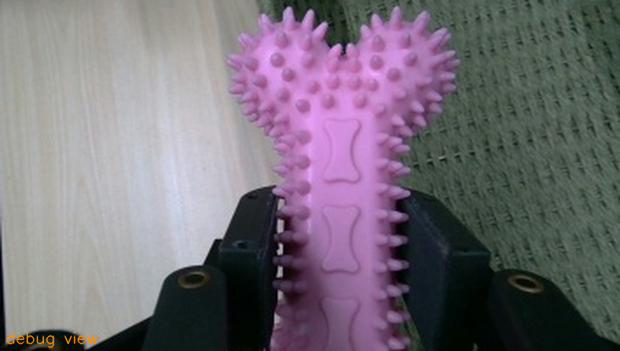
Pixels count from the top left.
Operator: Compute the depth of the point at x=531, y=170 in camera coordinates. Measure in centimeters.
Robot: About 26.9 cm
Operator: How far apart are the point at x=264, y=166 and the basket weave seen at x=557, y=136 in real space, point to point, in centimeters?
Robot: About 21.1 cm
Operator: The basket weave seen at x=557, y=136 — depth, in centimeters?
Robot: About 27.4 cm
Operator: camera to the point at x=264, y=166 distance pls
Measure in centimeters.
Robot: About 28.7 cm
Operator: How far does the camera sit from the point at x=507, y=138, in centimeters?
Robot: About 27.5 cm
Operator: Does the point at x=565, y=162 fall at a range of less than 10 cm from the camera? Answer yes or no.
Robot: No
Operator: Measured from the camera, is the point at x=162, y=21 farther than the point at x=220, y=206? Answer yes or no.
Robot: Yes
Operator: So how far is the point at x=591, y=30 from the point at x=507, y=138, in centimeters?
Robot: About 10.7 cm
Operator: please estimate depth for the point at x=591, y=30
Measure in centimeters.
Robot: About 29.0 cm
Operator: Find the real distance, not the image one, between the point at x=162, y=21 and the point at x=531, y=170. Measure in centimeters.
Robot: About 31.6 cm
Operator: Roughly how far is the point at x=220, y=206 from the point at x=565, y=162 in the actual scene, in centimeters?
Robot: About 24.7 cm
